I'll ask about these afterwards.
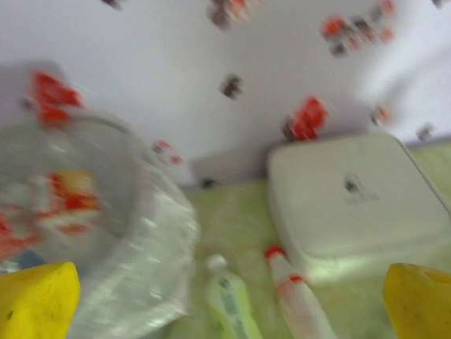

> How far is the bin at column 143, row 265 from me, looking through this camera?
Roughly 11.0 in from the viewpoint.
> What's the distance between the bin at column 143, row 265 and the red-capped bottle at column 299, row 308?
I'd say 10.3 in.
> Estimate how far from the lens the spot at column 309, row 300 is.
Around 17.6 in.
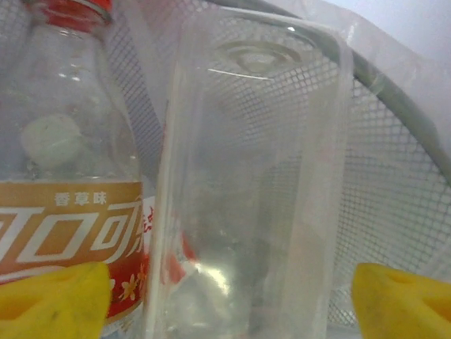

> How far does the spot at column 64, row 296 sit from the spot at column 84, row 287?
About 0.3 in, straight-line.
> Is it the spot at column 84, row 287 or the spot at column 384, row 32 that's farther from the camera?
The more distant is the spot at column 384, row 32.
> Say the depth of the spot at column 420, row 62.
10.7 in.
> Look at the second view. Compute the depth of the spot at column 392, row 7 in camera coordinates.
Looks like 9.0 in.
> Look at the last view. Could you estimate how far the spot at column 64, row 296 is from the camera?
The depth is 2.7 in.
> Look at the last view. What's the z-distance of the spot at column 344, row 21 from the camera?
Approximately 9.5 in.
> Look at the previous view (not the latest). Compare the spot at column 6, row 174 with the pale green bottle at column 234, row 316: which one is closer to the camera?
Should be the spot at column 6, row 174.
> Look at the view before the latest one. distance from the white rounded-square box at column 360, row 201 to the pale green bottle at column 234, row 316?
About 10.3 in apart.
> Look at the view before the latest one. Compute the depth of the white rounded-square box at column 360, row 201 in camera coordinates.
Approximately 19.5 in.
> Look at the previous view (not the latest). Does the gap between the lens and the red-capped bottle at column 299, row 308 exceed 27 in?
No.
